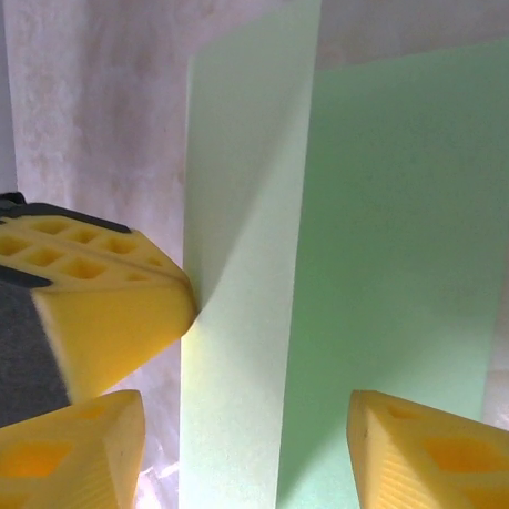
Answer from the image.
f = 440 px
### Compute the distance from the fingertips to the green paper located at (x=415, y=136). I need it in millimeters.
roughly 82 millimeters

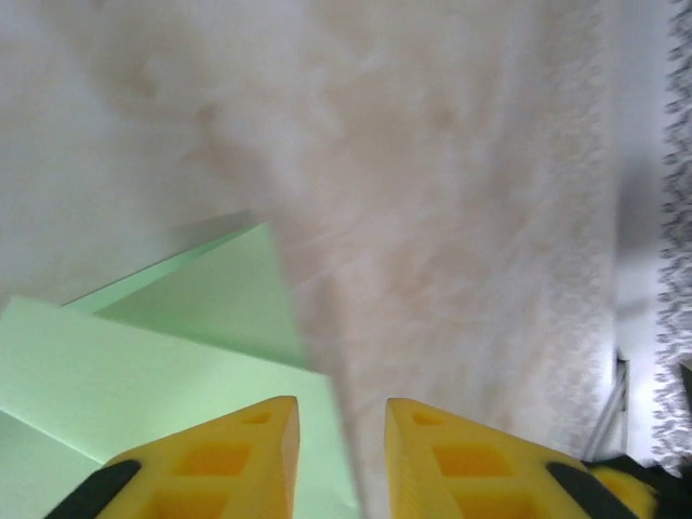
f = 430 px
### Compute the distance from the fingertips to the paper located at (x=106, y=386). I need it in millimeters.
roughly 60 millimeters

